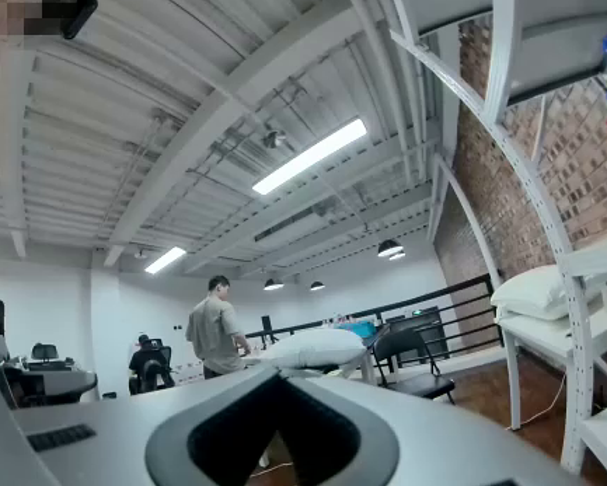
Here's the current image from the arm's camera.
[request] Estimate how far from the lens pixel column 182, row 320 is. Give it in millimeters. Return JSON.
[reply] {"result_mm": 4333}
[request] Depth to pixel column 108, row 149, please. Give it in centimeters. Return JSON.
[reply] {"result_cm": 157.0}
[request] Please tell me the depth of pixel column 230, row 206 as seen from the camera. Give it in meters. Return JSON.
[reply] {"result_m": 3.345}
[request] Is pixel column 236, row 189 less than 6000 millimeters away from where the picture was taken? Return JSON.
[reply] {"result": true}
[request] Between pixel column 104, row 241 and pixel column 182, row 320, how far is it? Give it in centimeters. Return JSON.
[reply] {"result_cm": 253.7}
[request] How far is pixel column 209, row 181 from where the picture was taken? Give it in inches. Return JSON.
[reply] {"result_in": 103.7}
